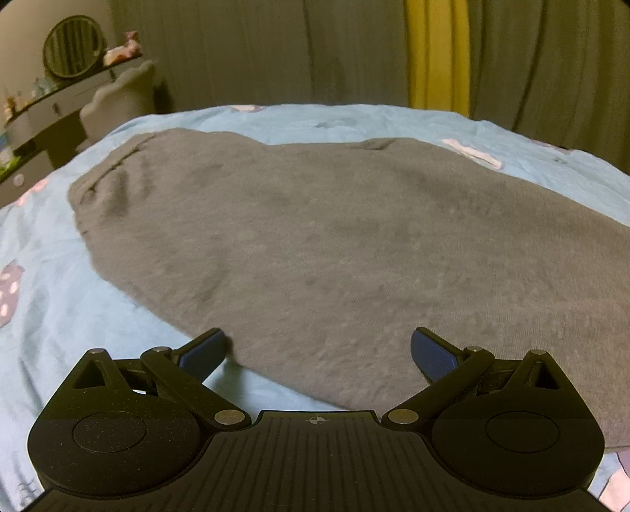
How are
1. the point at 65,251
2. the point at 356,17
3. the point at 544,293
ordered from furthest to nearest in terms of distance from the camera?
the point at 356,17 → the point at 65,251 → the point at 544,293

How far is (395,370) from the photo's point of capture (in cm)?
14.2

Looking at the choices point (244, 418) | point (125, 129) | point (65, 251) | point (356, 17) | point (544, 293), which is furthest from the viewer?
point (356, 17)

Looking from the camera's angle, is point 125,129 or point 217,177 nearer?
point 217,177

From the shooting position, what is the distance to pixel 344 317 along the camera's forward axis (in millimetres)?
166

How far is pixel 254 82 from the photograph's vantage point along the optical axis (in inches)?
47.26

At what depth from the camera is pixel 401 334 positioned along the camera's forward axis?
0.512 ft

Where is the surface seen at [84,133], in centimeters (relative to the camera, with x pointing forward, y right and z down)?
(109.0, -122.5, -65.9)

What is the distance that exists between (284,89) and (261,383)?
4.359 ft

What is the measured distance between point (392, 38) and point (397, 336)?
1.13 metres

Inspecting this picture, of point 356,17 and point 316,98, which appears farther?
point 316,98

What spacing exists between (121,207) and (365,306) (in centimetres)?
22.9

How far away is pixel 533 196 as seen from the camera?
0.650 feet

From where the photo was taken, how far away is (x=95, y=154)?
0.48 meters

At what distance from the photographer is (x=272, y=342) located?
15.4 cm

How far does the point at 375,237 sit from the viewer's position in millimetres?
209

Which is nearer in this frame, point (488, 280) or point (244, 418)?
point (244, 418)

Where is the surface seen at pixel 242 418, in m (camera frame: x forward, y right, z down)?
(0.061, -0.017, 0.038)

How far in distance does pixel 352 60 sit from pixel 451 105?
0.42m

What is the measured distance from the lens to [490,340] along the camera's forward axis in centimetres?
14.7

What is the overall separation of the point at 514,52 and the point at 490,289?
113.5cm

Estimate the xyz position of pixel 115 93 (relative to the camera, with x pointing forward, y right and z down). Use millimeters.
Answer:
(996, -955, -783)

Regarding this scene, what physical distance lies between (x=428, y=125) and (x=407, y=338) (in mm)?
383
